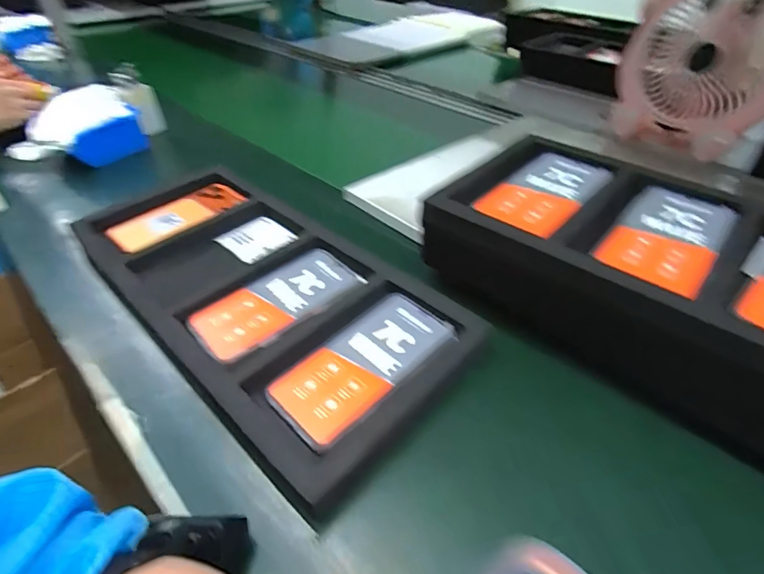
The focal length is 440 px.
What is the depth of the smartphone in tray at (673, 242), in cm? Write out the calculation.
Edge pixels: (620, 215), (717, 257)
Physical span: about 9.3 cm
Span in the image = sqrt((717 - 620)^2 + (257 - 215)^2) = 106 px
Distance = focal length * physical span / span in the image = 440 * 9.3 / 106 = 38.6 cm
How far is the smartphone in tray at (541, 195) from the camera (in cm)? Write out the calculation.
Edge pixels: (471, 207), (611, 173)
Physical span: about 14.6 cm
Span in the image = sqrt((611 - 471)^2 + (207 - 173)^2) = 144 px
Distance = focal length * physical span / span in the image = 440 * 14.6 / 144 = 44.6 cm
